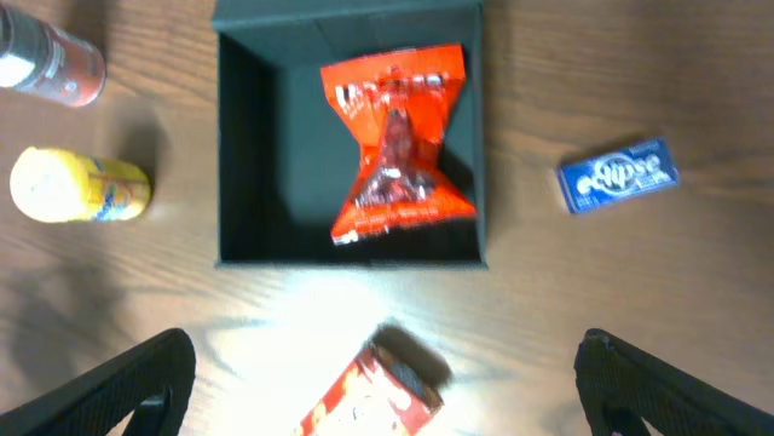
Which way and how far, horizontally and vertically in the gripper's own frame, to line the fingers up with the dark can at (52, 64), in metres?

0.30 metres left, 0.05 metres up

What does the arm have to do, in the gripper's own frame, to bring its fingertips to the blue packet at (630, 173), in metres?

0.19 metres right, 0.02 metres down, 0.21 metres forward

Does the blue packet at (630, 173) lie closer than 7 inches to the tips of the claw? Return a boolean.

false

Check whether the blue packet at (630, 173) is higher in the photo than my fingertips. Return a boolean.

true

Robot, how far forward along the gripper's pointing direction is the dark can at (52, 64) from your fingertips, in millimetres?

299 millimetres

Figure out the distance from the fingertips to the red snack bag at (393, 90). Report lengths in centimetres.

25 centimetres

